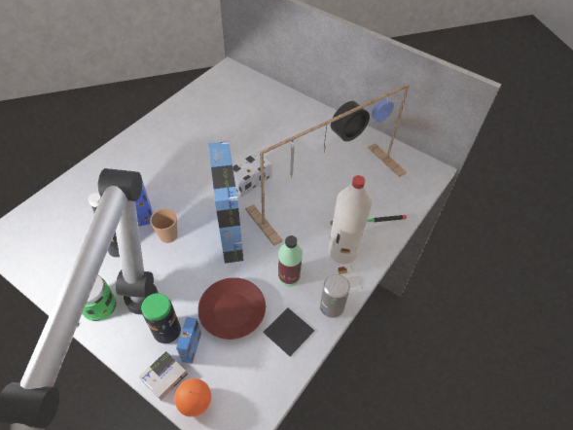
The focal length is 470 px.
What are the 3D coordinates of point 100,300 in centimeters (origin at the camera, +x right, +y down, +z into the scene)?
(-45.7, 21.0, 116.0)

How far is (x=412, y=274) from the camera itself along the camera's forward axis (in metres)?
2.383

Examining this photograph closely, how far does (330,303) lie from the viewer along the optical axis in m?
1.174

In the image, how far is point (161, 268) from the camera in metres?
1.321

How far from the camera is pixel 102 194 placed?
1016mm

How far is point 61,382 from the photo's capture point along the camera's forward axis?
2.021 meters

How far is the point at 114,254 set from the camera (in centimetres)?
132.5

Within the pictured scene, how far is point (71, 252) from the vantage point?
1.345 metres

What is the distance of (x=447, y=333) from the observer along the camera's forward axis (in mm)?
2196

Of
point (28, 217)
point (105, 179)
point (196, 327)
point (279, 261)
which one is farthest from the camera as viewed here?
point (28, 217)

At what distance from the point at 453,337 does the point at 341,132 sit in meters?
1.340

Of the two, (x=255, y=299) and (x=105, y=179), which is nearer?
(x=105, y=179)

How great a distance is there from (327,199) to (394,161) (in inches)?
11.09

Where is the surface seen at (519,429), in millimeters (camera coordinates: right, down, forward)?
(978, 898, 1943)

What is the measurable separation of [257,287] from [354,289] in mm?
268

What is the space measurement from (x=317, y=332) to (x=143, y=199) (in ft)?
1.976

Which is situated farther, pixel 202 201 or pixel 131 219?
pixel 202 201
